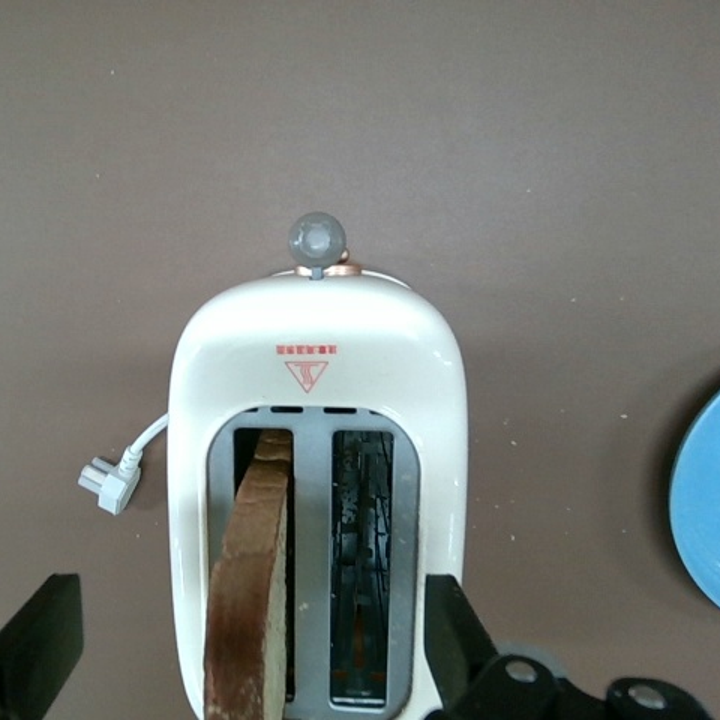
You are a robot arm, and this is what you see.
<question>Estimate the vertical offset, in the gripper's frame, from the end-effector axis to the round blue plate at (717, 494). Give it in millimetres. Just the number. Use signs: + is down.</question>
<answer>39</answer>
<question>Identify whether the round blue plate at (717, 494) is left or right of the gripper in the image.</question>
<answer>right</answer>
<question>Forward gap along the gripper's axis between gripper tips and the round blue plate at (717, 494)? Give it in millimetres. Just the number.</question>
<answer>207</answer>
